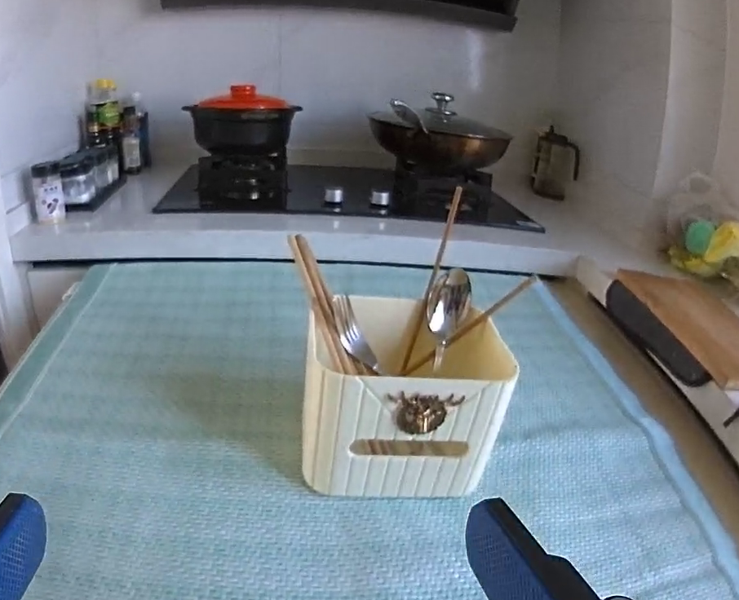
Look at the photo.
Which one is closer up, point (325, 22) or point (308, 552)?
point (308, 552)
What's the z-distance of the teal mat at (176, 593) from the camera?
28.7 cm
If I drew a straight line from the teal mat at (176, 593) to point (308, 552), how long would it be?
10.4 cm
What's the depth of point (289, 505) in this frame?
38.1 cm
How much distance separates the camera from point (413, 155)?
99.0 cm
is point (64, 165) closer than 200 cm to the camera
Answer yes or no.
yes
Calculate the distance from point (236, 549) to point (325, 22).
121.7 cm
